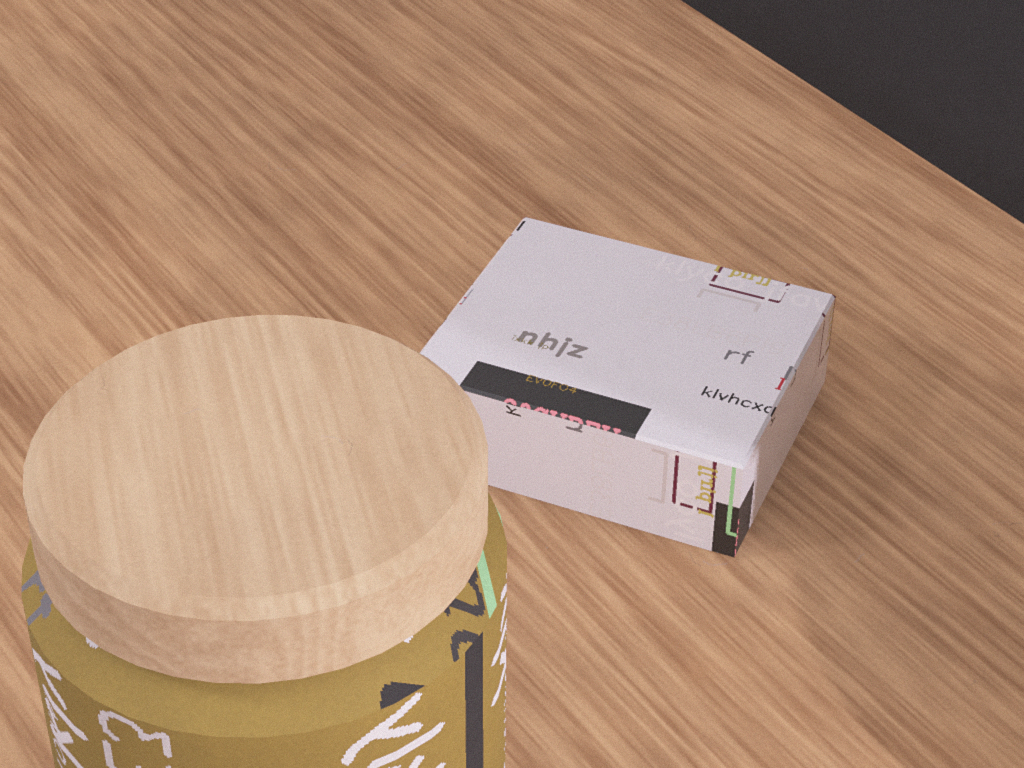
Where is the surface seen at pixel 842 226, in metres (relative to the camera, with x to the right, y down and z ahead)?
(0.093, -0.044, 0.585)

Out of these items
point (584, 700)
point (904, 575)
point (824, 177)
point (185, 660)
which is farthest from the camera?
point (824, 177)

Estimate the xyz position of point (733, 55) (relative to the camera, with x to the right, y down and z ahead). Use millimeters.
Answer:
(71, -105, 660)

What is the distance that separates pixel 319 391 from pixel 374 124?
1.155 feet

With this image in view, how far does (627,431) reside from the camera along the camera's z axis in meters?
0.470

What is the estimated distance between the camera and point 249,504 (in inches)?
10.44

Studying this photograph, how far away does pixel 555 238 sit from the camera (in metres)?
0.529

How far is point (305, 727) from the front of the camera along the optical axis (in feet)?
0.858

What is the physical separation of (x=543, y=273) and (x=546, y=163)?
9.9 cm

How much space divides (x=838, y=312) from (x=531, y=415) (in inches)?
4.53

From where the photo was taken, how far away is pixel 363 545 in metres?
0.259

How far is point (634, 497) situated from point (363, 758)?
0.714ft

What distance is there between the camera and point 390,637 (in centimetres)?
26.2

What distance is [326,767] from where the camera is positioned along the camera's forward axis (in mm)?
267

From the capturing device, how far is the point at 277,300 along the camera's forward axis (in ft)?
1.823

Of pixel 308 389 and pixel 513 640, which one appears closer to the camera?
pixel 308 389

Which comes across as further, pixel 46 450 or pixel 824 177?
pixel 824 177
